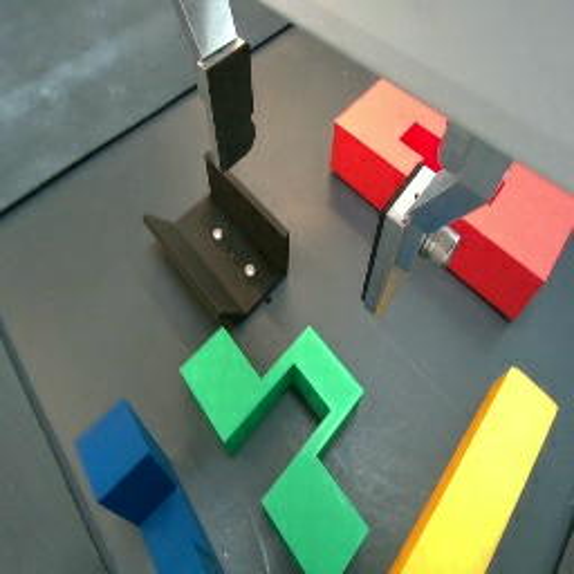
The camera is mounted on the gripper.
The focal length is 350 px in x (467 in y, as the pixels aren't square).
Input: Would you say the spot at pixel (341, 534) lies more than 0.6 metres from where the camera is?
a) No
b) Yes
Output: a) No
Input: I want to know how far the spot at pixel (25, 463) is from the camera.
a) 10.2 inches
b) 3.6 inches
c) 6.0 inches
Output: a) 10.2 inches
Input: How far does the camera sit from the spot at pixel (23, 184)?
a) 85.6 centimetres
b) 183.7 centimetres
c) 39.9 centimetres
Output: c) 39.9 centimetres
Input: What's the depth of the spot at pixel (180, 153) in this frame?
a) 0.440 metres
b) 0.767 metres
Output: a) 0.440 metres
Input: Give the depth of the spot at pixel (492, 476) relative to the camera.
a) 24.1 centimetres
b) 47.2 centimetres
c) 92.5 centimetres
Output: a) 24.1 centimetres
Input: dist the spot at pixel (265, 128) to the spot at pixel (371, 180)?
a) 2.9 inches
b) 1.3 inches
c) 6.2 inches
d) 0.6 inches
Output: c) 6.2 inches
